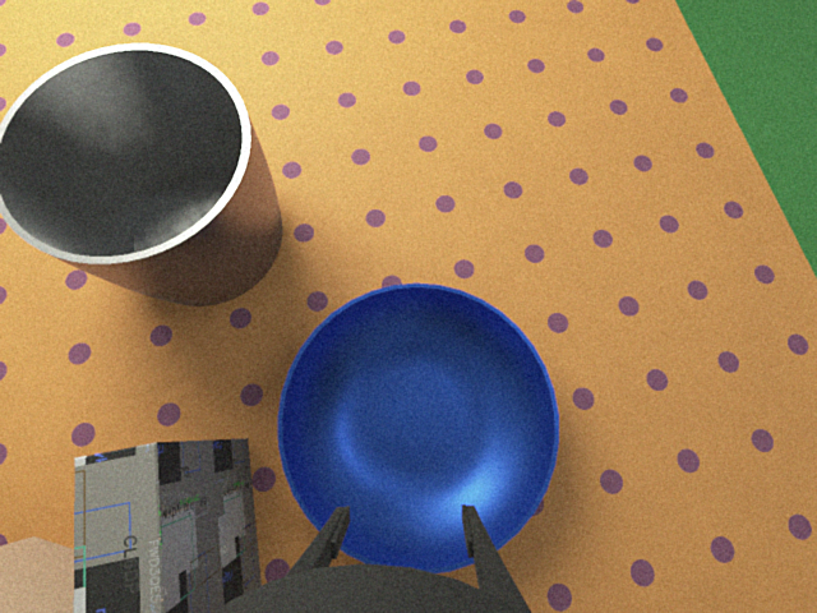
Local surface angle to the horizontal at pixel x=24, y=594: 90 deg
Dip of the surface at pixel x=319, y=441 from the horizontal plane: 39 deg
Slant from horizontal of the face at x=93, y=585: 0 deg
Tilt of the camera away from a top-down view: 16 deg
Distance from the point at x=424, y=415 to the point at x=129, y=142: 28.7 cm
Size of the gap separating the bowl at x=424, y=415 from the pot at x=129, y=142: 6.4 cm
